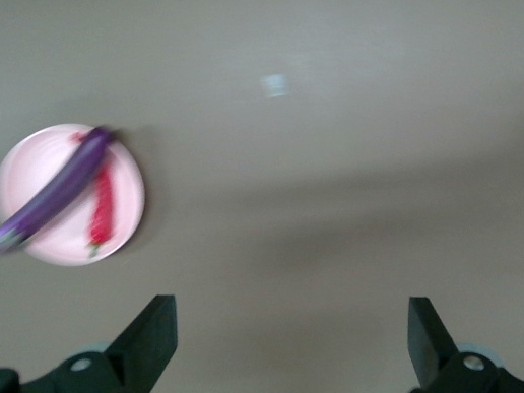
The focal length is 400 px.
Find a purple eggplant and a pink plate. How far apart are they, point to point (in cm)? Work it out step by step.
Purple eggplant: at (82, 167), depth: about 51.5 cm
Pink plate: at (35, 160), depth: about 56.4 cm
Gap across the image: about 10.0 cm
Depth gap = 56.4 - 51.5 = 4.9 cm
Straight-line distance = sqrt(gap across the image^2 + depth gap^2) = sqrt(10.0^2 + 4.9^2) = 11.1 cm
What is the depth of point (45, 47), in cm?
55.3
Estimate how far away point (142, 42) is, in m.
0.55
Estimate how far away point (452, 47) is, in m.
0.55
